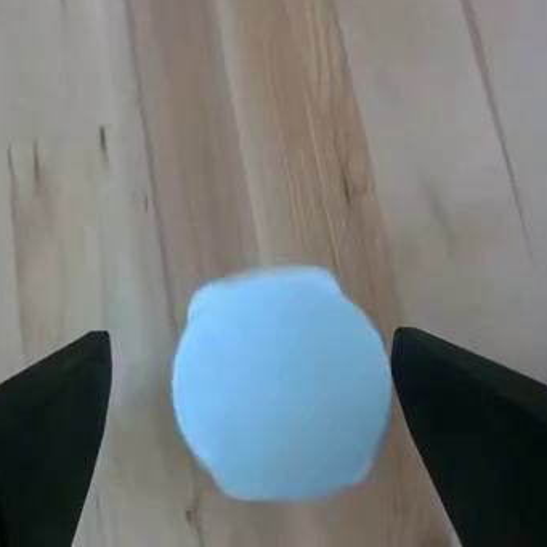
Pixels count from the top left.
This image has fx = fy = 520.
From this photo, how wide is the larger white bottle? ~3.7 cm.
Please report the distance between the lens and the larger white bottle. ~8.9 cm.
